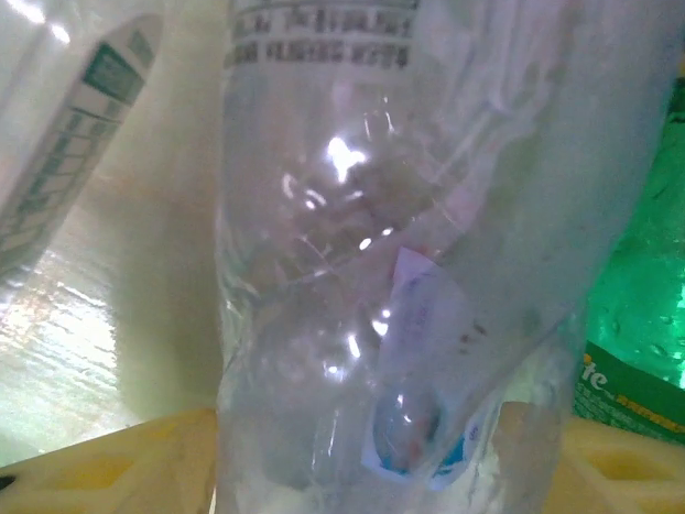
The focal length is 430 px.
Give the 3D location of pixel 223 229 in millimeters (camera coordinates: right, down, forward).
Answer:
(-24, -6, 87)

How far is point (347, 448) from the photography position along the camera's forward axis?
0.068 metres

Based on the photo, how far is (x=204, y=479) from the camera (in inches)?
3.33

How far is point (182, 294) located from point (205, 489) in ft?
0.130

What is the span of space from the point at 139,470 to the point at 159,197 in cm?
4.8

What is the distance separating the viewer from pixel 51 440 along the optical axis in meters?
0.095

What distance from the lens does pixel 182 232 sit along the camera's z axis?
0.087 metres

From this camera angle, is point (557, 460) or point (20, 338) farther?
point (20, 338)

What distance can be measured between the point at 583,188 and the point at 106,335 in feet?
0.337

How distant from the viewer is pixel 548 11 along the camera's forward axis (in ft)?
0.261

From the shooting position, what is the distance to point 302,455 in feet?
0.226

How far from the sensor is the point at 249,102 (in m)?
0.081

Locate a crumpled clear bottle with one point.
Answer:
(379, 268)

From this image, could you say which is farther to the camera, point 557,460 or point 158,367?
point 158,367

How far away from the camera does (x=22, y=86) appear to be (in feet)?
0.236

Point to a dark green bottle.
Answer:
(643, 323)

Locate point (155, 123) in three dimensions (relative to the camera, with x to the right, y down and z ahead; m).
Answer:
(-0.035, -0.025, 0.079)
